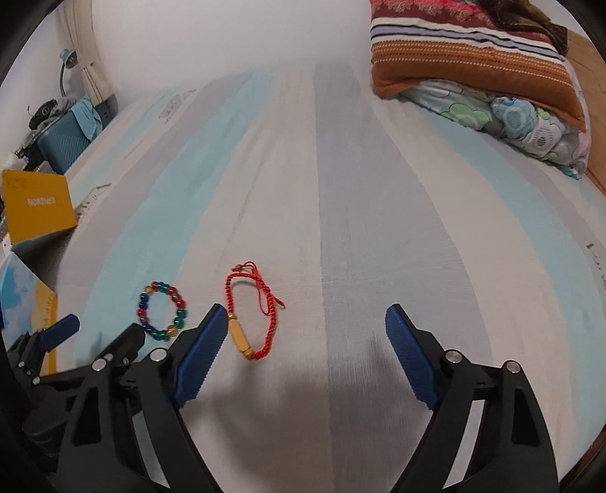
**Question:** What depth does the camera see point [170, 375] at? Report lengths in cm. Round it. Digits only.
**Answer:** 6

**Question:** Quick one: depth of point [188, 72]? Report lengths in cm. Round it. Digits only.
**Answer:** 73

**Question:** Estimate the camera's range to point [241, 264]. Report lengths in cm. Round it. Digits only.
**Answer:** 21

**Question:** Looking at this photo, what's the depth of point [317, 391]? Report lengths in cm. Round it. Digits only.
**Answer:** 15

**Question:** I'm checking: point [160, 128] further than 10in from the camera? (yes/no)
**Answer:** Yes.

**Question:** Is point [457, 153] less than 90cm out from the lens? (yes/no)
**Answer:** Yes.

